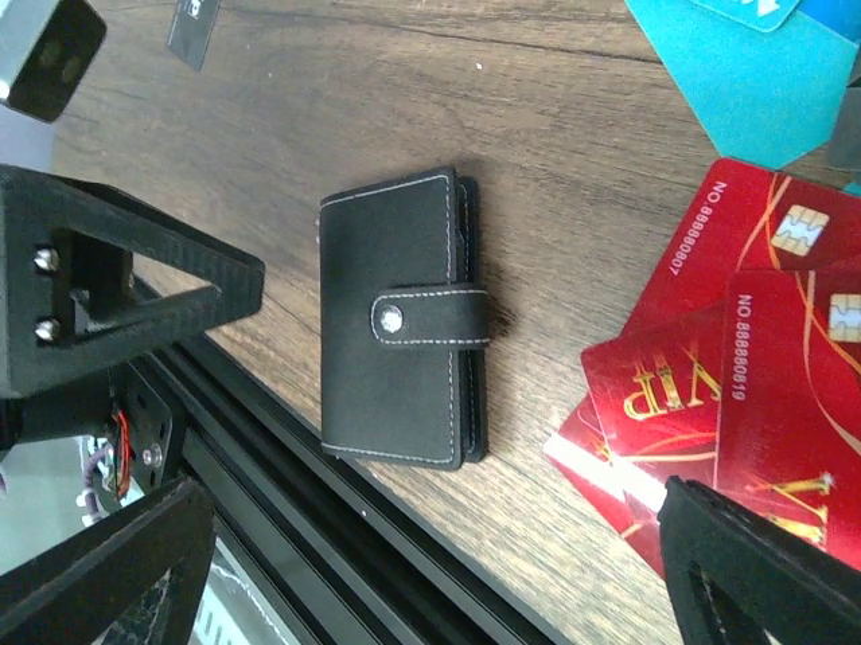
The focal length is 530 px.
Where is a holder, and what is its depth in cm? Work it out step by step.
Pixel: (404, 336)
Edges: (403, 178), (406, 464)
Span in pixels = √((406 − 403)² + (464 − 178)²) = 286 px
Physical span ≈ 10.4 cm
Distance = focal length × physical span ÷ span in pixels = 530 × 10.4 ÷ 286 = 19.3 cm
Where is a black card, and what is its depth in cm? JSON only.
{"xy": [195, 27], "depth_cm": 32.8}
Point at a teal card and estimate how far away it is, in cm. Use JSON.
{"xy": [754, 67], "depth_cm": 13.7}
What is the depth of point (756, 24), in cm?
13.6
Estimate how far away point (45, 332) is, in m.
0.16
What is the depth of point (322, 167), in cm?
24.9
